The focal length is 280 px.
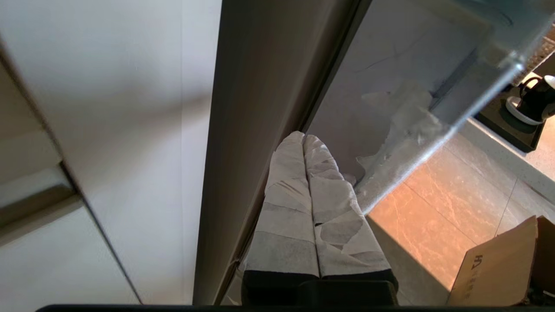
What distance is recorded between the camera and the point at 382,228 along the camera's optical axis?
1376mm

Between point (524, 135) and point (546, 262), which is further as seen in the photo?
point (546, 262)

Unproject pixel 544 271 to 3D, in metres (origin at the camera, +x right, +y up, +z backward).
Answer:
(1.155, -0.481, -1.198)

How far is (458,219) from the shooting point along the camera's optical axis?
1.492m

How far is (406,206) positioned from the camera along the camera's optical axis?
4.873 feet

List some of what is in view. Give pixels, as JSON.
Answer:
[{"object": "pale fridge door", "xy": [390, 52]}]

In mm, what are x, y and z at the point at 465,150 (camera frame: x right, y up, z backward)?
(1252, 55, -1840)

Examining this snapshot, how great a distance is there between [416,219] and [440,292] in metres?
0.351

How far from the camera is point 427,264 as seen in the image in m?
1.306

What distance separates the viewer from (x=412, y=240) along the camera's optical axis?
1.367m

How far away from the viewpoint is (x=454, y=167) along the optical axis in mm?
1726

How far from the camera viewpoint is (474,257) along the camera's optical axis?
1301mm

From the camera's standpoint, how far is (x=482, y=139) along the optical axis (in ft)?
2.119

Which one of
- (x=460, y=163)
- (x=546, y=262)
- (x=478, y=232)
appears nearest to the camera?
(x=546, y=262)

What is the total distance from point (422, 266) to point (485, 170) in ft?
2.973

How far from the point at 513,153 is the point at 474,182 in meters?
1.284

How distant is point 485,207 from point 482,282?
627 millimetres

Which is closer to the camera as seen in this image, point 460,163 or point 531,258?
point 531,258
